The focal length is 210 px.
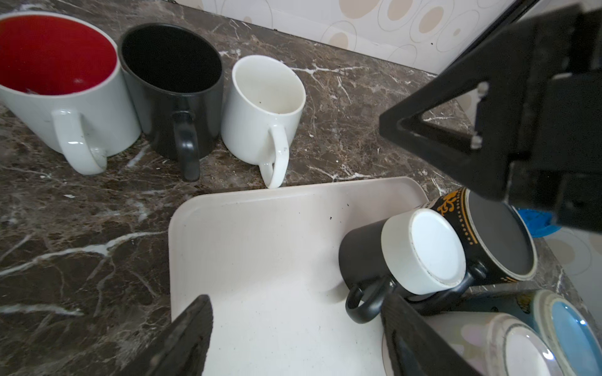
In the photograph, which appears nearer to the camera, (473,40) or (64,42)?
(64,42)

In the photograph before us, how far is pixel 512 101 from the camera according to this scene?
3.26 inches

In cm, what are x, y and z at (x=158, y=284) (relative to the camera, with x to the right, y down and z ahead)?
(-12.7, 8.1, 19.1)

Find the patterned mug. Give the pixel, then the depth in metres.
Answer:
[499,240], 0.217 metres

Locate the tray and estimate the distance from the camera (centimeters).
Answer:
[228, 208], 23.7 centimeters

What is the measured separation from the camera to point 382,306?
0.095 meters

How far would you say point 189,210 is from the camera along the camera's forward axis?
217mm

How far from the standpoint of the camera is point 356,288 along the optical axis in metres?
0.236

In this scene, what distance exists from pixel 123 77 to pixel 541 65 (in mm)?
263

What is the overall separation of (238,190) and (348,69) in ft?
1.227

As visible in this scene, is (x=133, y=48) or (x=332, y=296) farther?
(x=332, y=296)

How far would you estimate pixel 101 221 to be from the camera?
19.4 cm

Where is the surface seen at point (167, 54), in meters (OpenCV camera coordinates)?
(-0.129, -0.124, 0.206)

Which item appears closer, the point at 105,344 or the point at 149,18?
the point at 105,344

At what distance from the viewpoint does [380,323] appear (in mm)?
252

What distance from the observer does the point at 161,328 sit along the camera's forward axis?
17.9 cm

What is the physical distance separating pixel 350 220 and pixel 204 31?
37.1cm

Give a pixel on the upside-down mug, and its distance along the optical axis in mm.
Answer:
[420, 248], 186 mm

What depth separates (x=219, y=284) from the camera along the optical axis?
205 millimetres
